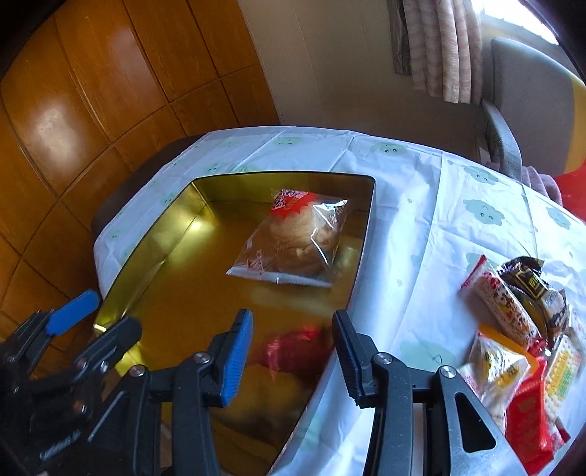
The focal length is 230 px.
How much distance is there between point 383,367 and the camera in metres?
0.068

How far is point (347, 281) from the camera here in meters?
0.206

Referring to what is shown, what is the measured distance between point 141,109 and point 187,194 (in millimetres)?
1021

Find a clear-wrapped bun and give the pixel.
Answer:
(296, 242)

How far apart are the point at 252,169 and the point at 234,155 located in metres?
0.112

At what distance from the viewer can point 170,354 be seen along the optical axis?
206 millimetres

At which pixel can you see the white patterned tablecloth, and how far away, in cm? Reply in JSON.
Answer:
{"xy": [421, 191], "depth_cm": 25.5}

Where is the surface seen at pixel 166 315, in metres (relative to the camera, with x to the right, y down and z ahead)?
(-0.154, 0.074, 0.240)

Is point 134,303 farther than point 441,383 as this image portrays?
Yes

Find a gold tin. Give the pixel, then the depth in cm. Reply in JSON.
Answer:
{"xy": [154, 235], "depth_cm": 27.9}

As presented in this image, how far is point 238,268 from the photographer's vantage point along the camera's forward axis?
0.684 feet

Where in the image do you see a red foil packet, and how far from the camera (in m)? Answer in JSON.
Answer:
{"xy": [293, 352], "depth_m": 0.179}

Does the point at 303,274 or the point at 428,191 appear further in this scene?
the point at 428,191

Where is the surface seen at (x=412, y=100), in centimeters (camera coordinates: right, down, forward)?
(64.8, -83.4, 86.5)

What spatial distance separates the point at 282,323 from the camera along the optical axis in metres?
0.199

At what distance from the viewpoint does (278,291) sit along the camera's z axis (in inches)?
8.73

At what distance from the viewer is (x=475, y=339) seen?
139 mm

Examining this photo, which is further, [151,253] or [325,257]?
[151,253]

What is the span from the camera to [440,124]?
0.862m

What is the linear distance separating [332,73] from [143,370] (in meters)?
1.526

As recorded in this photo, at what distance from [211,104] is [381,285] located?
1.453 m
